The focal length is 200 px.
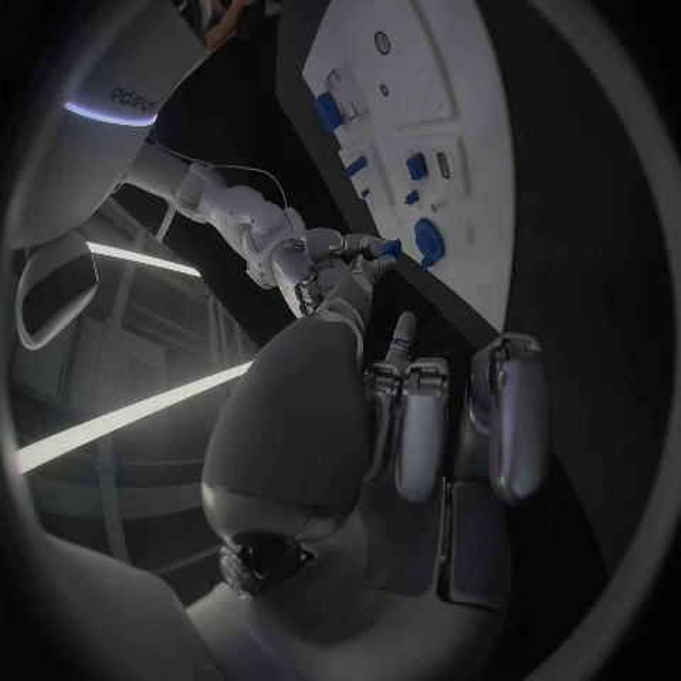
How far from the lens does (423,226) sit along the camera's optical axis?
0.26 m

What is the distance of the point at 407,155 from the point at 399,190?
3.46 inches

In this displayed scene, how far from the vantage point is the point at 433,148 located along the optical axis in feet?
0.48

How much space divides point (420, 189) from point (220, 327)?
2869mm

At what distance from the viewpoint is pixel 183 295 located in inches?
94.72

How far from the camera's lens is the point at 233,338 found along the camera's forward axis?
8.377 ft

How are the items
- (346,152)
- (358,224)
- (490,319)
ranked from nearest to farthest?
1. (490,319)
2. (346,152)
3. (358,224)

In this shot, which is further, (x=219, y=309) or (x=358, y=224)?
(x=219, y=309)

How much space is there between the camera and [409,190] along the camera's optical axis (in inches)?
9.81

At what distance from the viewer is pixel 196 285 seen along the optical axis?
2.55 m

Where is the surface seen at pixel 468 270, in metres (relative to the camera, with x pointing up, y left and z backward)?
(0.079, -0.175, -0.228)

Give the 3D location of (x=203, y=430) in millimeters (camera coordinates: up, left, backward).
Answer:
(-954, 1848, -2053)

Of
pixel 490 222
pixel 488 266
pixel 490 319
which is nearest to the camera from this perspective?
pixel 490 222

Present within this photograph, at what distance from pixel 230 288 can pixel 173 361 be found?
1.63m

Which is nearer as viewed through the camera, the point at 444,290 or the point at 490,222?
the point at 490,222

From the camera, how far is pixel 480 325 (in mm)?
276

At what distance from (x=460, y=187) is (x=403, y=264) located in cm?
33.3

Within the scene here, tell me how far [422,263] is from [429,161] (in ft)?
0.50

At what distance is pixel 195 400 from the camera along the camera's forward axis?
2.07 meters

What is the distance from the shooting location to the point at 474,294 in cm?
24.4

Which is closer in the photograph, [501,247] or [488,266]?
[501,247]

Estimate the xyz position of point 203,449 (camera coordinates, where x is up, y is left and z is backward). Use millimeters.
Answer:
(-1119, 1798, -1949)
